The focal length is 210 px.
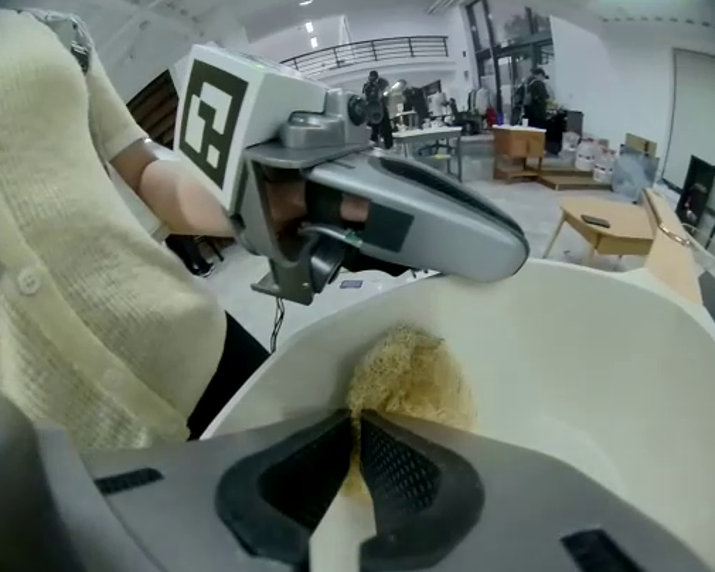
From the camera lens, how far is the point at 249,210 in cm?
9.3

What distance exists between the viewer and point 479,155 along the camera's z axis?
110.08 inches

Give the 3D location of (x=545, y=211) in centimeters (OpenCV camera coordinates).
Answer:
(196.9, -83.1, 178.8)

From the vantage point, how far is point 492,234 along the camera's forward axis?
0.258ft

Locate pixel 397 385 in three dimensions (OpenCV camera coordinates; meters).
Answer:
(0.024, 0.059, 0.117)

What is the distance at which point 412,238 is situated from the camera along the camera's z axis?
8.5 centimetres

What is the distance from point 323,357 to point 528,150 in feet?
11.882

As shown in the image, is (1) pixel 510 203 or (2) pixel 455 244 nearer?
(2) pixel 455 244

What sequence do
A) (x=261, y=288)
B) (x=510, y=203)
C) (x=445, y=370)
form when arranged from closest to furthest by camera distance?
(x=445, y=370) → (x=261, y=288) → (x=510, y=203)

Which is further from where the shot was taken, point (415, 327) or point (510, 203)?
point (510, 203)

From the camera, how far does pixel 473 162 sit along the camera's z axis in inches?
109.22

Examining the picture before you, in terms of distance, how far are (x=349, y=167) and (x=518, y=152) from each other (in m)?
3.488

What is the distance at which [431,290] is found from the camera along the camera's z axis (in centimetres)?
10.9

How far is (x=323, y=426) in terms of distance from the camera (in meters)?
0.079

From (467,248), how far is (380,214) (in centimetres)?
3.9

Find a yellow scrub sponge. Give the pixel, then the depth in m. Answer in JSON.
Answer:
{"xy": [409, 374], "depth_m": 0.119}

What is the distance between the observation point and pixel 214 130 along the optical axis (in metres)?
0.077

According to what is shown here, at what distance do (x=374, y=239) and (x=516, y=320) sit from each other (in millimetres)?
97

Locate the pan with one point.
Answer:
[615, 377]
